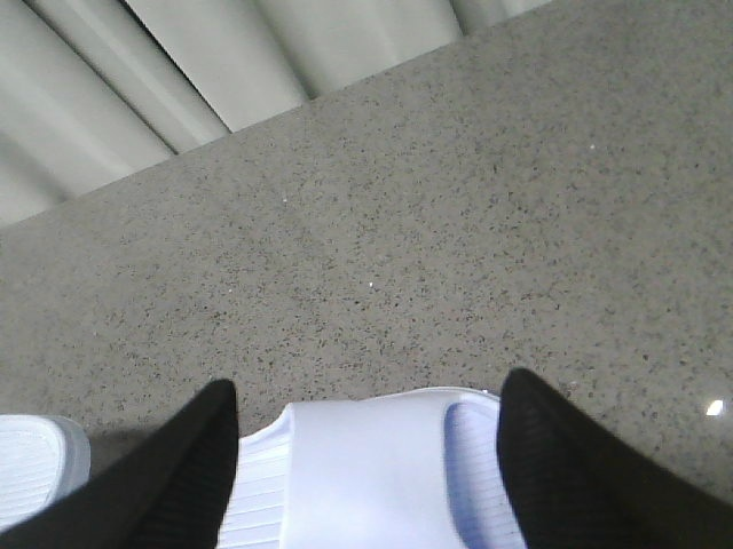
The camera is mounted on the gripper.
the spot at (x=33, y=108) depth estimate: 61.0 cm
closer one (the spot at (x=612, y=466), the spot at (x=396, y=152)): the spot at (x=612, y=466)
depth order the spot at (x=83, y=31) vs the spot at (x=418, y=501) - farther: the spot at (x=83, y=31)
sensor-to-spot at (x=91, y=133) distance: 62.7 cm
